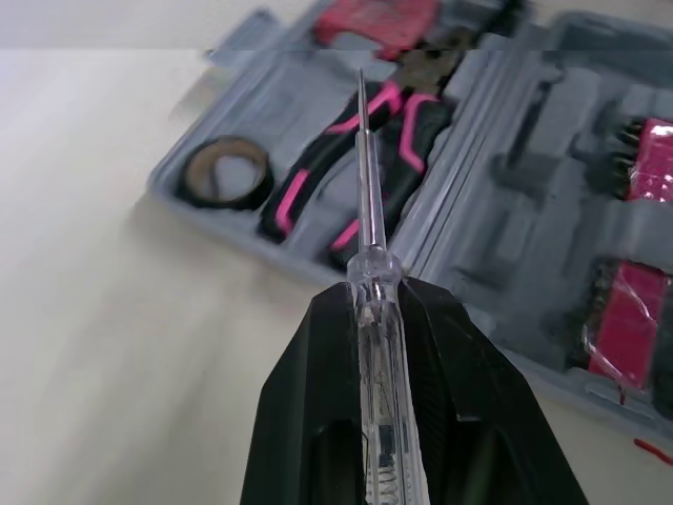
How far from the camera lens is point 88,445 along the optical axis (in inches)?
5.99

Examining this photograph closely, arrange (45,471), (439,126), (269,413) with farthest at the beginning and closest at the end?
(439,126)
(45,471)
(269,413)

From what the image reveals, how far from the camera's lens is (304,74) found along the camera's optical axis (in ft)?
0.73

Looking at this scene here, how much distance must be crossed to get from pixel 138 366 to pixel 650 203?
0.21 metres

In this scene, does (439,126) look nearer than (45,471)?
No

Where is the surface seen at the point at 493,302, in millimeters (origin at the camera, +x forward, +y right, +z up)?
(158, 59, -19)

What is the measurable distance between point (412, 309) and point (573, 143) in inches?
5.97

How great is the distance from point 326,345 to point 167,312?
12.3 cm

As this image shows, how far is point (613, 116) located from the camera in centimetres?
19.0

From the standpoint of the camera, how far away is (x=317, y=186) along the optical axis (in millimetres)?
183

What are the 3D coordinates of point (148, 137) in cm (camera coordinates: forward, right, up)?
(22.0, -10.1, 6.2)

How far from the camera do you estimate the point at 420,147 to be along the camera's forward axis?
18.2 cm

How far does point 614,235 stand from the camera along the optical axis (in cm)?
16.2

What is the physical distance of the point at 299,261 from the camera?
16.1 cm

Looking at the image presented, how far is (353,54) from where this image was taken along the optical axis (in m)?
0.23

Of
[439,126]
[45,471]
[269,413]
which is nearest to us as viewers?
[269,413]

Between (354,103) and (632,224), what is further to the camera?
(354,103)

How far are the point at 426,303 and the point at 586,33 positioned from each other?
205 millimetres

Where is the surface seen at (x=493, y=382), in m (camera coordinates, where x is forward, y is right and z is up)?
(0.062, 0.023, -0.019)

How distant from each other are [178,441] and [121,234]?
0.320 feet

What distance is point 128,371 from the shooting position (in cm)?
16.3

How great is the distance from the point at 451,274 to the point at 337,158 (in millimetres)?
73
